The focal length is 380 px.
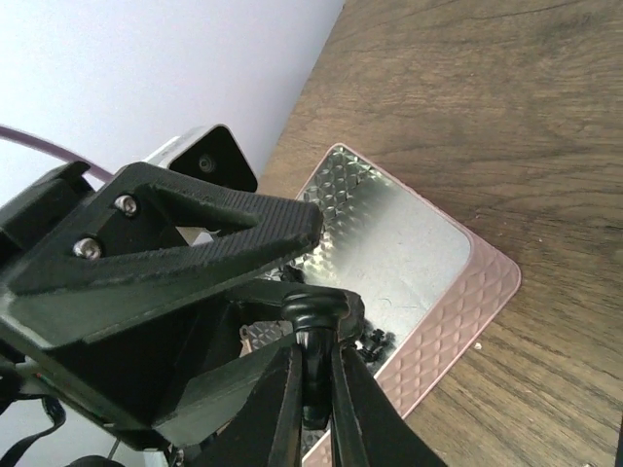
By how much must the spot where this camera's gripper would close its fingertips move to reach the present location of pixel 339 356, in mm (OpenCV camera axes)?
(5, -7, -10)

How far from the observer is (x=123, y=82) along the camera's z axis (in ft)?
1.563

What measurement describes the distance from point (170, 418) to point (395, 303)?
17.6 cm

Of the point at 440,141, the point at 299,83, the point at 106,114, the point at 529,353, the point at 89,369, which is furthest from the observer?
the point at 299,83

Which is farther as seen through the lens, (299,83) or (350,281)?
(299,83)

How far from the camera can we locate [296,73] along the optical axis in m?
0.585

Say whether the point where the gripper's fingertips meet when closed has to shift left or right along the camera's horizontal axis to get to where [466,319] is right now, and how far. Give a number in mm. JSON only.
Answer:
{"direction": "right", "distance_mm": 82}

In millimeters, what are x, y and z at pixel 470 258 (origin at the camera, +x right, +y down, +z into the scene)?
(76, 12, 180)

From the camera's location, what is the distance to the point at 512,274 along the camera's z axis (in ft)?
0.662

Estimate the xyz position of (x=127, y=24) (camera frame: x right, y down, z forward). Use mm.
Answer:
(-225, -257, 462)

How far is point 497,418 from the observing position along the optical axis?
0.191 m

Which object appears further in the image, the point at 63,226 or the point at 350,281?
the point at 350,281

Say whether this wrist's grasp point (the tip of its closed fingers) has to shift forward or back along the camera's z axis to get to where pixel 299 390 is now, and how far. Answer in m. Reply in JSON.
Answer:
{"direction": "back", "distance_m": 0.019}

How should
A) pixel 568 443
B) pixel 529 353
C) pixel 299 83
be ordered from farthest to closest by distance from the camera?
pixel 299 83 → pixel 529 353 → pixel 568 443

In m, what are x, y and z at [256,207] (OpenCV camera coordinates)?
(-0.015, -0.007, 0.109)

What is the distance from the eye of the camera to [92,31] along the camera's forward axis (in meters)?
0.448

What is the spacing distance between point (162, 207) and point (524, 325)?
7.31 inches

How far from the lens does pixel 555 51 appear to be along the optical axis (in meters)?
0.241

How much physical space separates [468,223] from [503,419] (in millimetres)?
115

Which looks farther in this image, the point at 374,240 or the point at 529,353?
the point at 374,240

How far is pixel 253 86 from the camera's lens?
55.9 cm

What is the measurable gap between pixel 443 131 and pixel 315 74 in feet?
0.891

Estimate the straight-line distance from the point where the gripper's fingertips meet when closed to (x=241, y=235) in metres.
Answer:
0.039

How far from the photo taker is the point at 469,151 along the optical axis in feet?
0.870

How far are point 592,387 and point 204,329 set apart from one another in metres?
0.170

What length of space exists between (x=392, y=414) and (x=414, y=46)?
0.373 meters

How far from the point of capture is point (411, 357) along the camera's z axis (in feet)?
0.656
